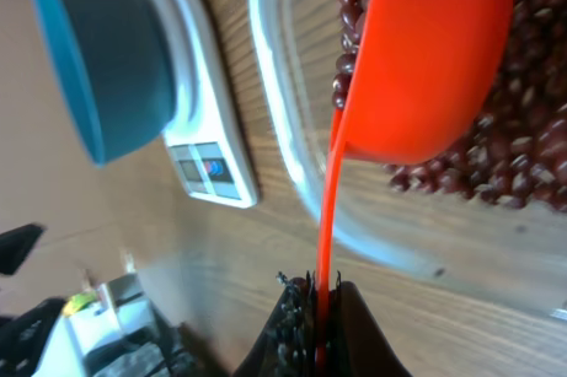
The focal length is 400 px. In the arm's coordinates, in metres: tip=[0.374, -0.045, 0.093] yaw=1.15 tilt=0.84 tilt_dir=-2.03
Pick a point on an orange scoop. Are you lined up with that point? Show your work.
Orange scoop: at (440, 6)
Where the gripper would land if lowered vertically: (527, 176)
Offset right in the picture ≈ 0.001 m
Offset up in the picture ≈ 0.065 m
Picture right, in the arm's axes = (cos(yaw), sin(yaw)) = (cos(1.15), sin(1.15)) = (0.408, 0.913)
Picture up, in the arm's axes = (-sin(yaw), cos(yaw)) = (-0.913, 0.408)
Move = offset right × picture right + offset up × picture up = 0.001 × (0.408, 0.913) + 0.065 × (-0.913, 0.408) = (-0.059, 0.027) m
Target = tip + move = (0.374, -0.045) + (-0.059, 0.027) = (0.315, -0.018) m
Distance to move = √((-0.059)² + 0.027²) = 0.065 m
Lined up (within 0.02 m)? 0.065 ≥ 0.02, so no
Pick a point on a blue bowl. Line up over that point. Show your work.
Blue bowl: at (96, 15)
Where the gripper would land if lowered vertically: (527, 176)
Offset right in the picture ≈ -0.259 m
Offset up in the picture ≈ 0.052 m
Picture right, in the arm's axes = (cos(yaw), sin(yaw)) = (cos(1.15), sin(1.15)) = (0.408, 0.913)
Picture up, in the arm's axes = (-sin(yaw), cos(yaw)) = (-0.913, 0.408)
Move = offset right × picture right + offset up × picture up = -0.259 × (0.408, 0.913) + 0.052 × (-0.913, 0.408) = (-0.153, -0.215) m
Target = tip + move = (0.374, -0.045) + (-0.153, -0.215) = (0.221, -0.260) m
Distance to move = √((-0.153)² + (-0.215)²) = 0.264 m
Lined up before the move (within 0.02 m)? 0.264 ≥ 0.02, so no
